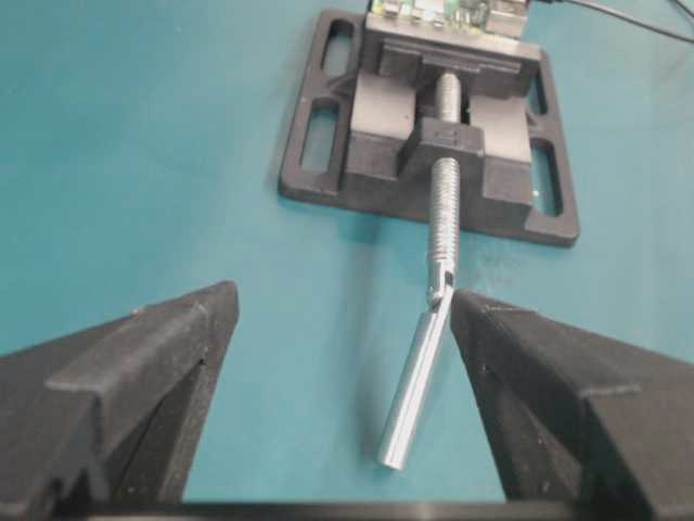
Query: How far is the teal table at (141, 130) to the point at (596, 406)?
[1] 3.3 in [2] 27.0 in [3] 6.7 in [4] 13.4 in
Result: [4] 13.4 in
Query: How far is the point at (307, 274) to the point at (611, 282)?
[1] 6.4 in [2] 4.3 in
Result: [1] 6.4 in
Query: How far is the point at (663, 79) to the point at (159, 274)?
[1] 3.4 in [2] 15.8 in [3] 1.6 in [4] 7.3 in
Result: [2] 15.8 in
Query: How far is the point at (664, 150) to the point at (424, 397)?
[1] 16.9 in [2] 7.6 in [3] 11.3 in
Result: [3] 11.3 in
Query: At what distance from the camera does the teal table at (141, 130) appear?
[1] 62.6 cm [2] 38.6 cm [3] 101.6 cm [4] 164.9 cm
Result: [2] 38.6 cm
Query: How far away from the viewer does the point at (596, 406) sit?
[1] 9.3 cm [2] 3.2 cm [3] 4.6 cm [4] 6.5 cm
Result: [1] 9.3 cm
